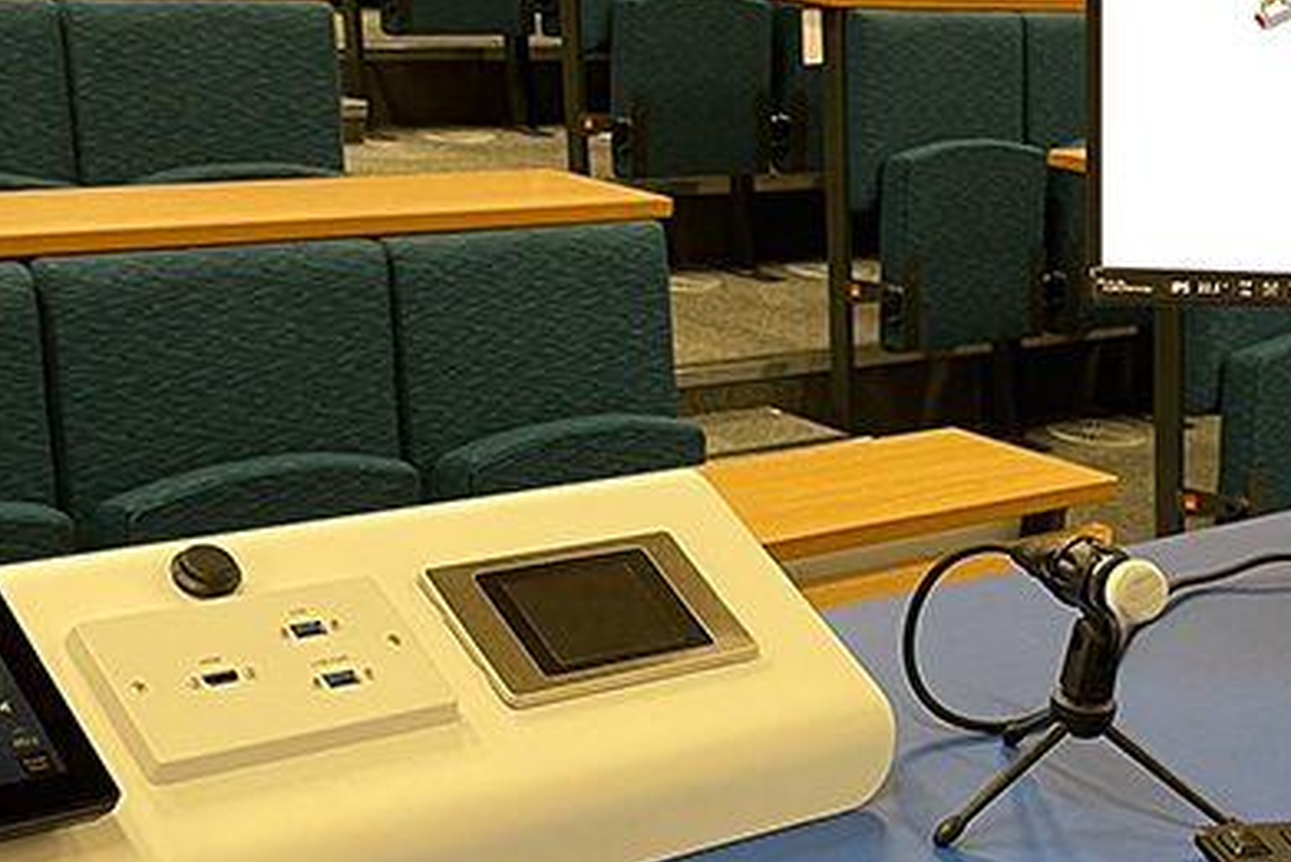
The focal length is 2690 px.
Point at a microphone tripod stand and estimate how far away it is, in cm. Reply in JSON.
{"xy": [1078, 721], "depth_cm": 128.6}
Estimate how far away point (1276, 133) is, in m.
1.393
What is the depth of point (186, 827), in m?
1.084
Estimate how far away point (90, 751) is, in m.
1.079
